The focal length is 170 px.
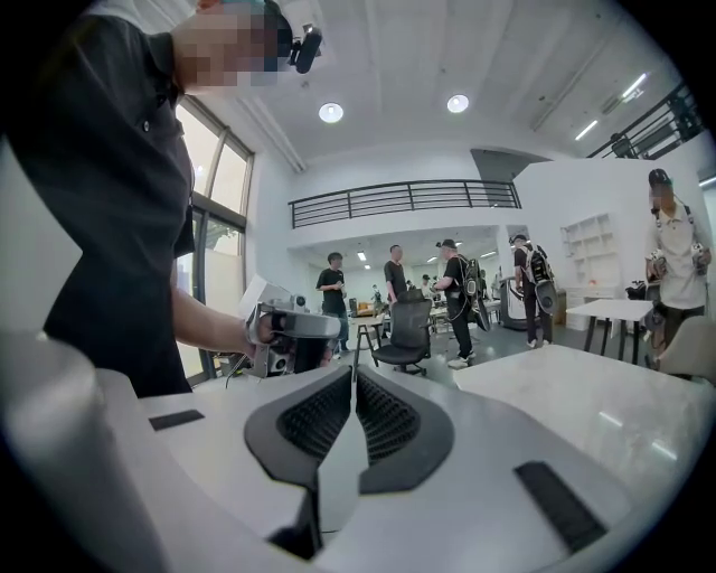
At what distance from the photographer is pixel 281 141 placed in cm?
315.4

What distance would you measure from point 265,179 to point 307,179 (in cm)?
138.7

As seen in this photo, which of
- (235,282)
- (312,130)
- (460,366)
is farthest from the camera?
(312,130)

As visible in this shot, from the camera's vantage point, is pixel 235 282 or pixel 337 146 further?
pixel 337 146

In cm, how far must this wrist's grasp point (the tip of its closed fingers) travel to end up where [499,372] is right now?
77.9

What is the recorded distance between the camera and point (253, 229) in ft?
9.867

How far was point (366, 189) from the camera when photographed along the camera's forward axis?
4000 millimetres

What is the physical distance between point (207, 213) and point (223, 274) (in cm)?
107.3

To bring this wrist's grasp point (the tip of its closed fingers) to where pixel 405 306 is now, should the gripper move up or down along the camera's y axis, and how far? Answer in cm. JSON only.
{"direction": "down", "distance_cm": 24.9}

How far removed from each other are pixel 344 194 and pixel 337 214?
576 mm

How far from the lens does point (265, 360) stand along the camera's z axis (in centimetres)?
22.2

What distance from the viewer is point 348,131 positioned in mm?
3459

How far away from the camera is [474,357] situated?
6.702 feet

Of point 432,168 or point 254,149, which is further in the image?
point 432,168

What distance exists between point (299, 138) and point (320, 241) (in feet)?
9.240

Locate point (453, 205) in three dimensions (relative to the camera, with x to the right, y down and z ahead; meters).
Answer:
(2.463, -1.978, 3.729)

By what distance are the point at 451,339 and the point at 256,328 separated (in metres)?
3.703

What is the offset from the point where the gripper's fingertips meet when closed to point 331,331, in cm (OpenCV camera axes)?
(-2.4, 0.8, 10.0)

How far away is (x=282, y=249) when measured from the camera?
3.923m

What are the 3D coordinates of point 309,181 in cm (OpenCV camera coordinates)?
(-133.6, -286.6, 427.1)

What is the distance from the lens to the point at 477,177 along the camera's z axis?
3579 millimetres

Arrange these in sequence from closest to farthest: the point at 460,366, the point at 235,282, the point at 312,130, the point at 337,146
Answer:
the point at 460,366
the point at 235,282
the point at 312,130
the point at 337,146

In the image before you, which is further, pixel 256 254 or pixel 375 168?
pixel 375 168

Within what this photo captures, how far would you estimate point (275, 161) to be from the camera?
11.542ft

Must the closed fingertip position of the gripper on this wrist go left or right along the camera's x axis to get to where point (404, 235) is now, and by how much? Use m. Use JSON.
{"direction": "right", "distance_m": 1.213}

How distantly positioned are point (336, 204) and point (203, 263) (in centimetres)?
329.7

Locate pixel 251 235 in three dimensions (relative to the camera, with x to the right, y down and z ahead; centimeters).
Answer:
(-211.8, -95.7, 301.2)
